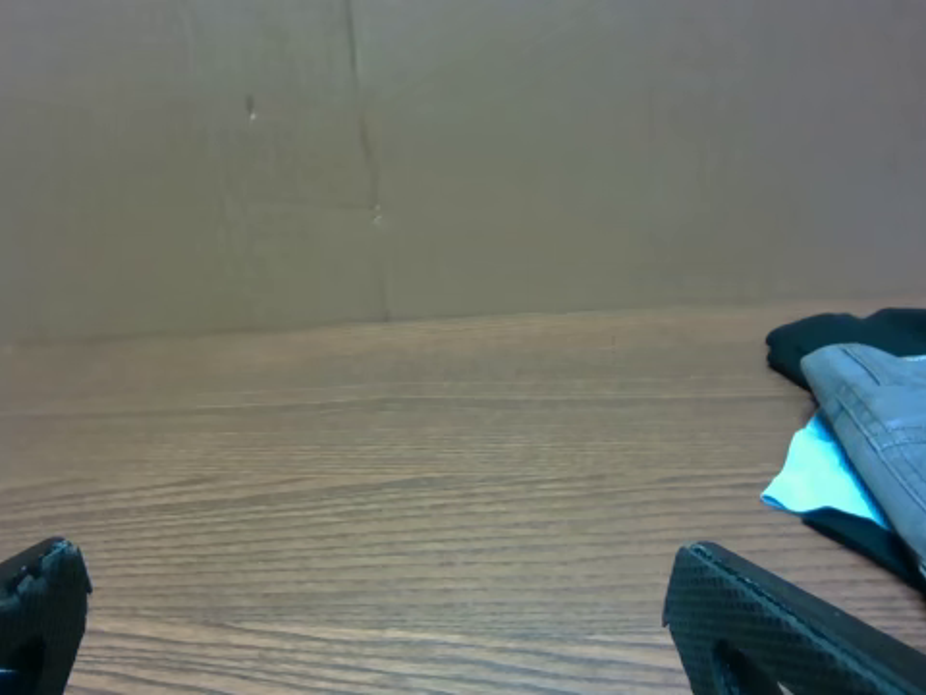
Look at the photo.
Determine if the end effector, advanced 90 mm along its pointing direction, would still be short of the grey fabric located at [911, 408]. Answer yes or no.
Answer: yes
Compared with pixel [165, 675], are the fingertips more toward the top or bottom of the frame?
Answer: top
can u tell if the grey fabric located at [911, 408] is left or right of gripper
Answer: right
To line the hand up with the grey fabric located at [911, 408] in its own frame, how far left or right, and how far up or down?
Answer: 286 mm right, 98 mm down
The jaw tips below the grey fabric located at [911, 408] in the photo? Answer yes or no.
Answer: yes
